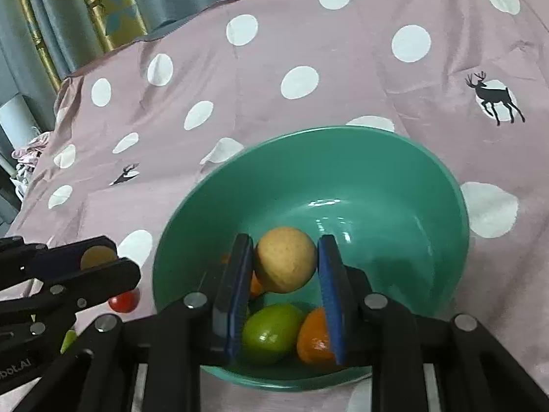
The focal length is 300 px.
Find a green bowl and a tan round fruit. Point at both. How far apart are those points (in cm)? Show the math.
Green bowl: at (442, 191), depth ≈ 17.2 cm
Tan round fruit: at (286, 258), depth ≈ 10.6 cm
Gap across the image ≈ 10.0 cm
Depth gap = 17.2 − 10.6 = 6.6 cm
Straight-line distance = √(gap across the image² + depth gap²) = √(10.0² + 6.6²) = 12.0 cm
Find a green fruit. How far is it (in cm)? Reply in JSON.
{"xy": [271, 328], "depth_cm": 16.9}
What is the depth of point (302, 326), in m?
0.168
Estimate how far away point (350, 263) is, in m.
0.229
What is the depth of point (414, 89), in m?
0.400
